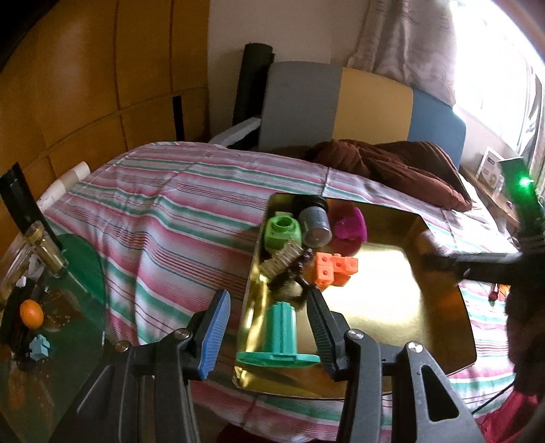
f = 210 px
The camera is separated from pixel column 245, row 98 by 99.4 cm.
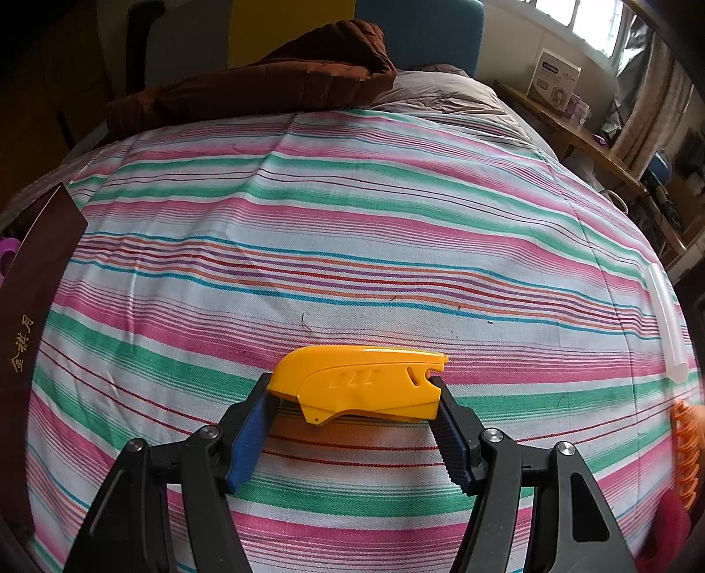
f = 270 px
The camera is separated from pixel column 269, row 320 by 13.1 cm.
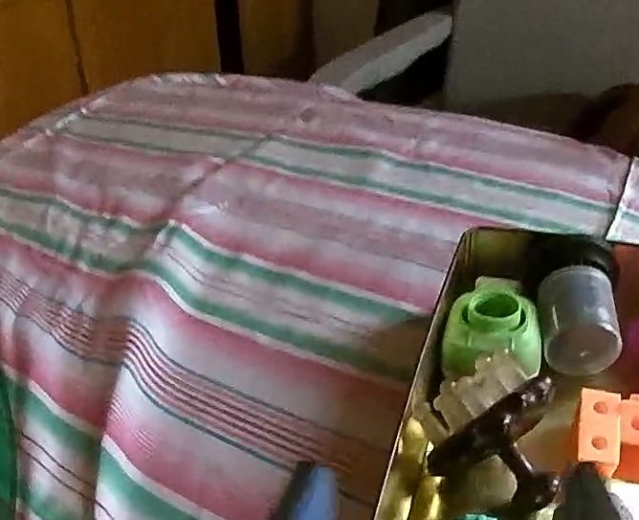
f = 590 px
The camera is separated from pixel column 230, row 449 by 28.8 cm.
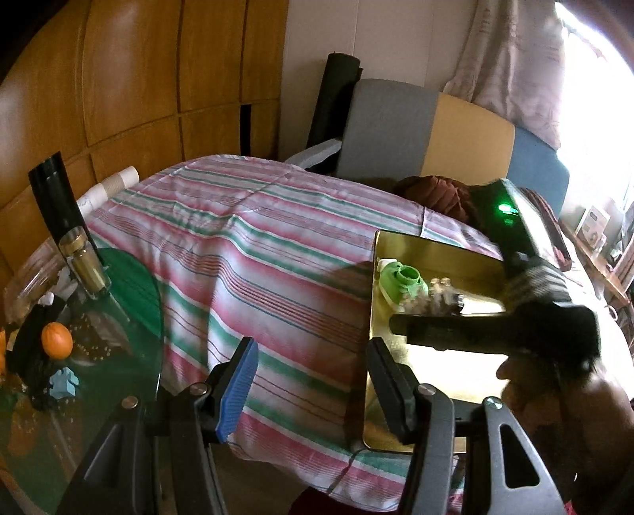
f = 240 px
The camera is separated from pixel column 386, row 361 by 9.3 cm.
